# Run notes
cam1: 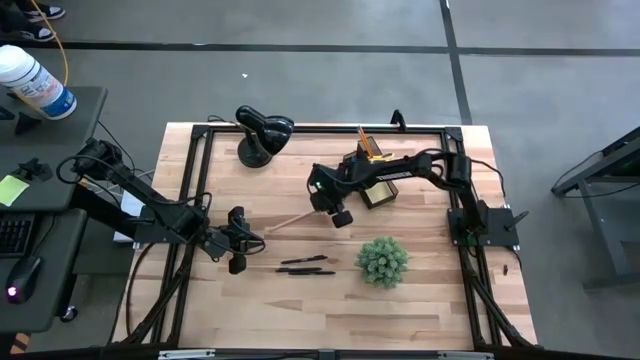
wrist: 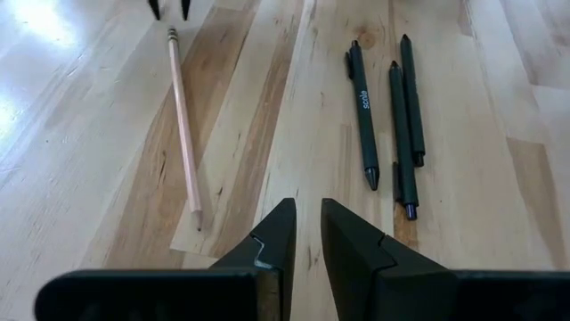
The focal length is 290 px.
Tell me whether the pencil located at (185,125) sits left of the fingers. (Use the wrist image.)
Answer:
yes
